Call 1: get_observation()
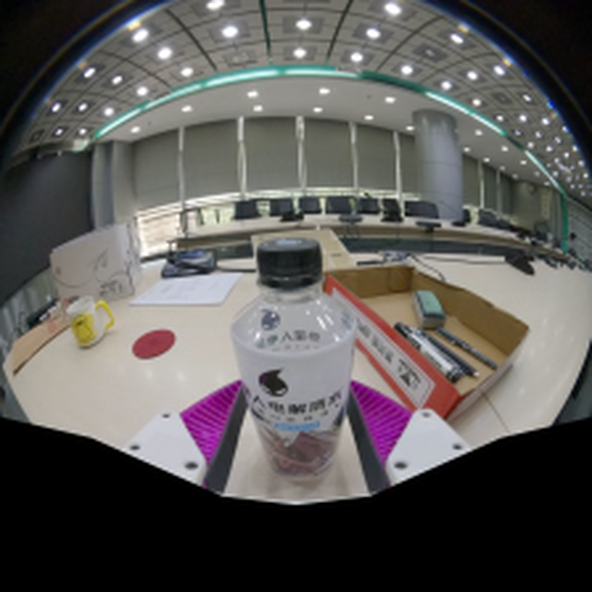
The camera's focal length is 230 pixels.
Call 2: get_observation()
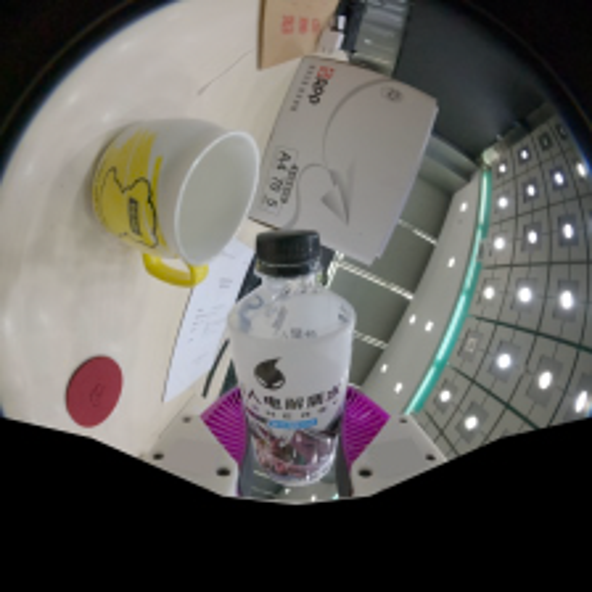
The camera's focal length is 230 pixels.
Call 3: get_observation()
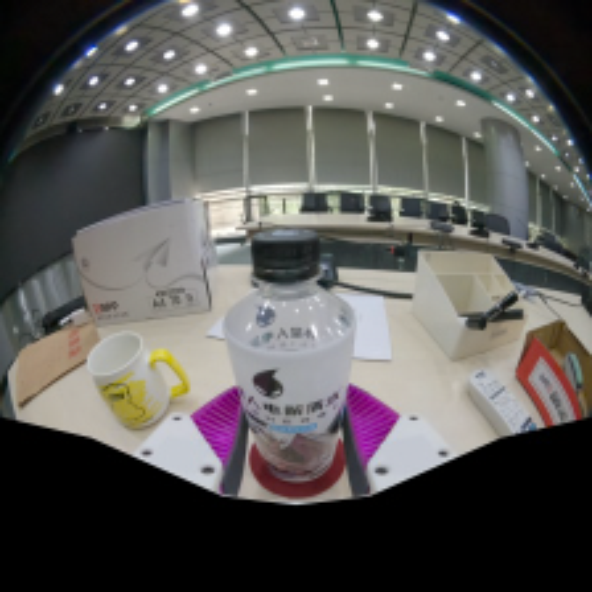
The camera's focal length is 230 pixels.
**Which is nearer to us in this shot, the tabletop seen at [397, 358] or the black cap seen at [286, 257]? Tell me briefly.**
The black cap is in front.

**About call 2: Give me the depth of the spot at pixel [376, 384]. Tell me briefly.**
Maybe 4.70 meters.

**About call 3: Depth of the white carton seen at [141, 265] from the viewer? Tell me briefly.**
0.36 meters, roughly.

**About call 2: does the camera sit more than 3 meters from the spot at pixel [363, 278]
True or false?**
True

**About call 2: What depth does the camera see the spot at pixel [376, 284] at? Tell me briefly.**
Estimated at 4.99 meters.

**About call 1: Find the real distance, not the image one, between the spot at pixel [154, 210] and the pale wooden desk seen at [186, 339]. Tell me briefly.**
I get 5.43 meters.

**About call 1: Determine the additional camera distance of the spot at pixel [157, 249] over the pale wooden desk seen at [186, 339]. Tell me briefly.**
The spot at pixel [157, 249] is 4.35 meters farther back.

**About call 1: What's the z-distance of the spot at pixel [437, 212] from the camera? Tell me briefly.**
Estimated at 2.89 meters.

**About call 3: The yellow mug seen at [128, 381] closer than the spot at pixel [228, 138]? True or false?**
True

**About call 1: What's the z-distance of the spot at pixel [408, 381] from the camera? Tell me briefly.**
0.22 meters from the camera.

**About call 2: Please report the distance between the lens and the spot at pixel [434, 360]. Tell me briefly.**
It's about 2.90 meters away.

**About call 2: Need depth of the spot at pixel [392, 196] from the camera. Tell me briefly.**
Depth: 0.28 meters.

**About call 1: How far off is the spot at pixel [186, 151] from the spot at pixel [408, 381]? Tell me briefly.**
approx 5.67 meters

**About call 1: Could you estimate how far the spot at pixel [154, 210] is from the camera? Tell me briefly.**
The camera is 4.32 meters from the spot at pixel [154, 210].

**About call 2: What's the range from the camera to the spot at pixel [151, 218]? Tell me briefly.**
It's roughly 0.09 meters from the lens.

